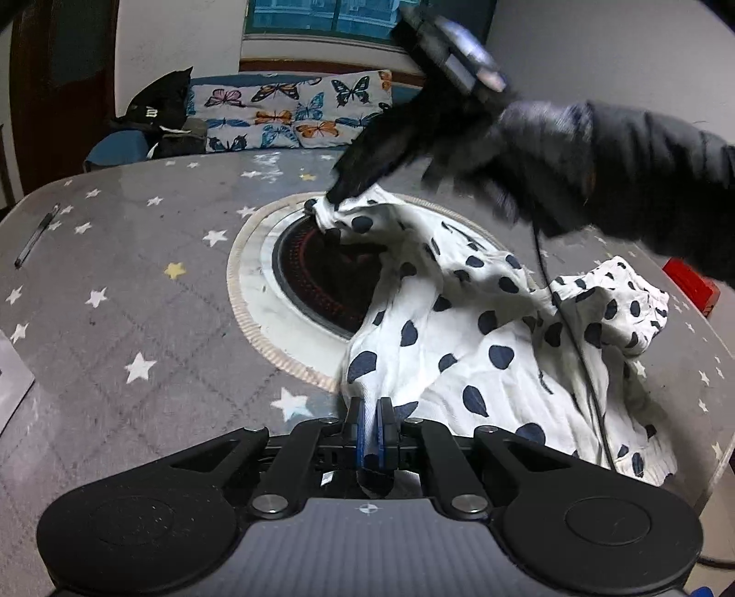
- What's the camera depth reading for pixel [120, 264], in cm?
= 26.0
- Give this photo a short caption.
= Handling a spotted cloth on a starry table
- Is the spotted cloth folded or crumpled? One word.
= Crumpled
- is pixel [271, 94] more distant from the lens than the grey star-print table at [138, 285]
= yes
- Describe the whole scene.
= A black gripper at the bottom of the view is at a white cloth with dark spots, lying on a table with a grey star-patterned cover. Another dark, blurry arm or gripper reaches in from the right, and a round black panel is set in the middle of the table. Behind it are cushions with butterflies on them, a black bag and a window.
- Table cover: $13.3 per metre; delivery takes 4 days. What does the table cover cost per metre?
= $13.3 per metre
